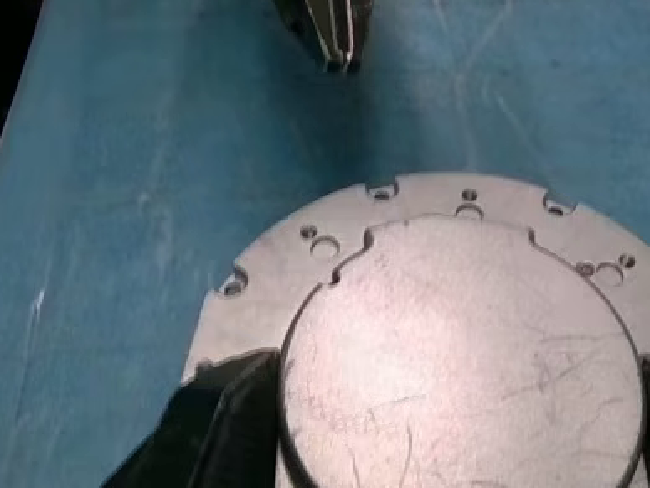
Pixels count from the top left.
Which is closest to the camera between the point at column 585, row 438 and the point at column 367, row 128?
the point at column 585, row 438
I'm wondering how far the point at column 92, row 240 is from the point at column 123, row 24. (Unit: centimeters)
8.5 centimeters
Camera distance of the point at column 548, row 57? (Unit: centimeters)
20.5 centimeters
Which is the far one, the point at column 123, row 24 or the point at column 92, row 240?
the point at column 123, row 24
